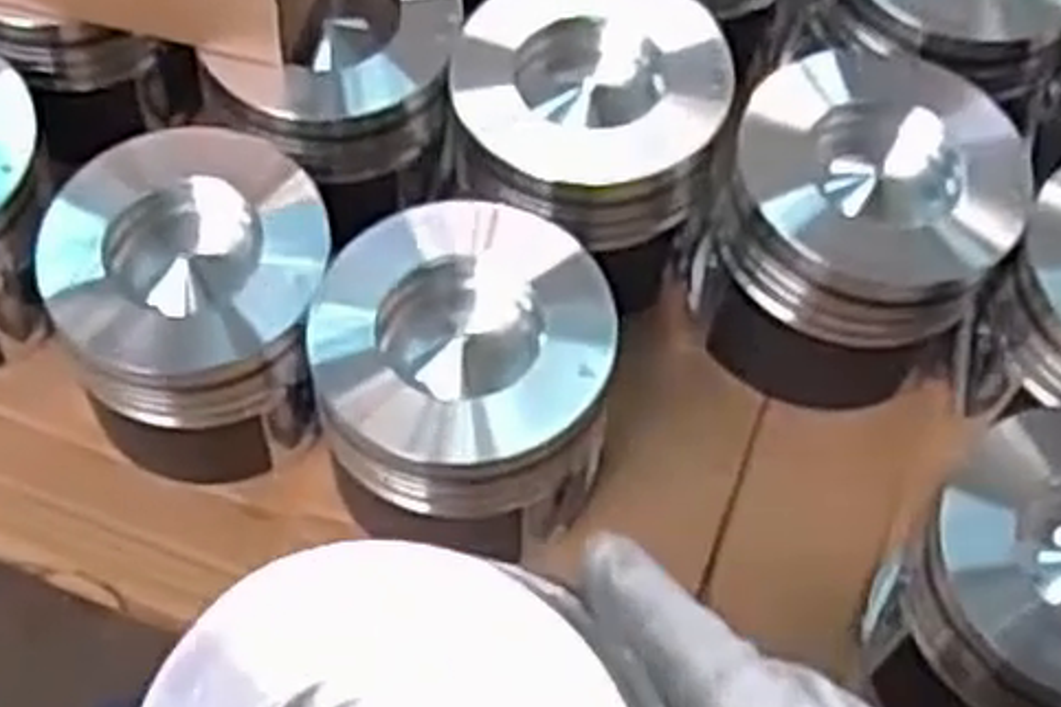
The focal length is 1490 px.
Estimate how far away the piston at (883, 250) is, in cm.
61.4
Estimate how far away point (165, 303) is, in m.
0.562
